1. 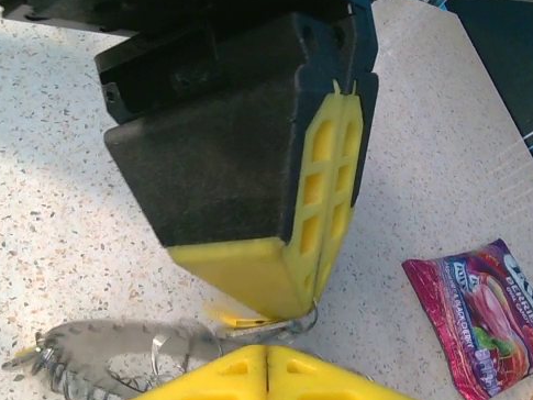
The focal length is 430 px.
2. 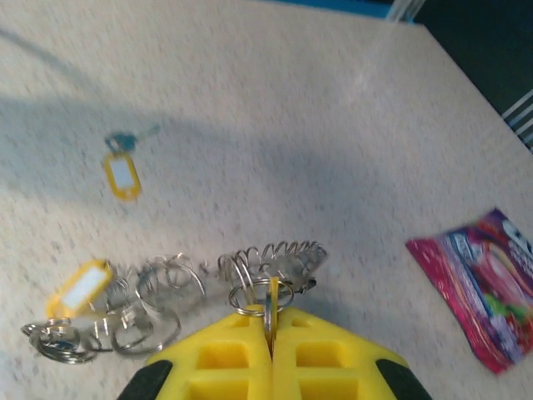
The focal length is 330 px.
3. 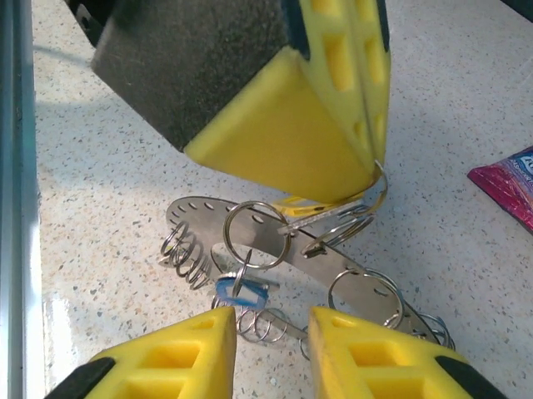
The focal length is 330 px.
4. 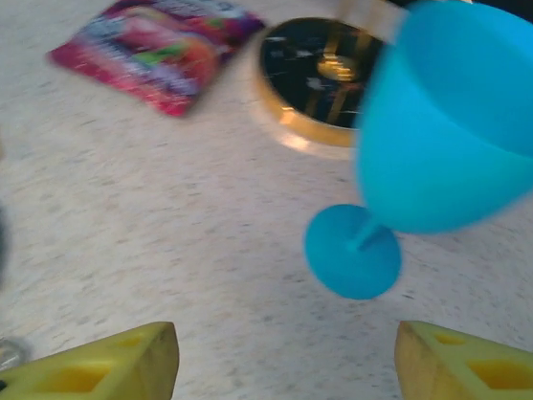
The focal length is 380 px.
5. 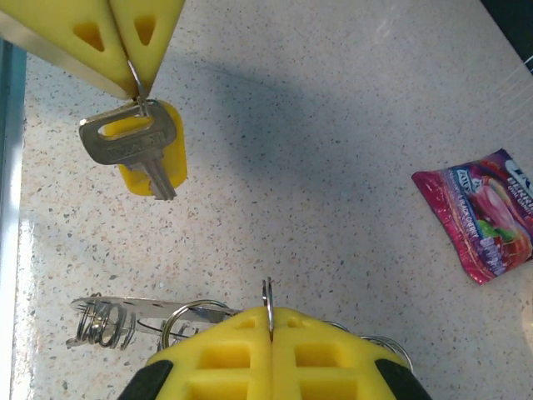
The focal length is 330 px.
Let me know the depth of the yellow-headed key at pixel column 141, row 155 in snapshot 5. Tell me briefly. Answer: Somewhere near 94 mm.
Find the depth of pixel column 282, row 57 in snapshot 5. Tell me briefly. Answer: Looks like 394 mm.
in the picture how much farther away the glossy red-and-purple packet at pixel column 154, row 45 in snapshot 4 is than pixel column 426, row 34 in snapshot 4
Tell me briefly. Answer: About 157 mm.
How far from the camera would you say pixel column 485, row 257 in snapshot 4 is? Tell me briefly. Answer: Somewhere near 285 mm.
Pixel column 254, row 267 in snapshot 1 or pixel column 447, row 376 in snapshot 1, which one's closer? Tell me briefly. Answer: Pixel column 254, row 267 in snapshot 1, I think.
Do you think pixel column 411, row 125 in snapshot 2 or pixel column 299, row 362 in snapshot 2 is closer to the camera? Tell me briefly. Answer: The nearer one is pixel column 299, row 362 in snapshot 2.
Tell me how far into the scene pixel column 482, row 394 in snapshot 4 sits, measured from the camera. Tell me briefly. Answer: It's roughly 58 mm from the lens.
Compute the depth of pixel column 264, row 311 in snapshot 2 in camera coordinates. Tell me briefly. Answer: Its depth is about 86 mm.
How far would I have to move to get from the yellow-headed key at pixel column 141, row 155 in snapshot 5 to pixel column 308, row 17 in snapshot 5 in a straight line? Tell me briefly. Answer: It's about 431 mm.
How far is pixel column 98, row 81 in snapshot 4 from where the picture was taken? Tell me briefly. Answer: The depth is 318 mm.
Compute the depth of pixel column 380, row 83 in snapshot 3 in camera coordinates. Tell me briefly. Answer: It's about 80 mm away.
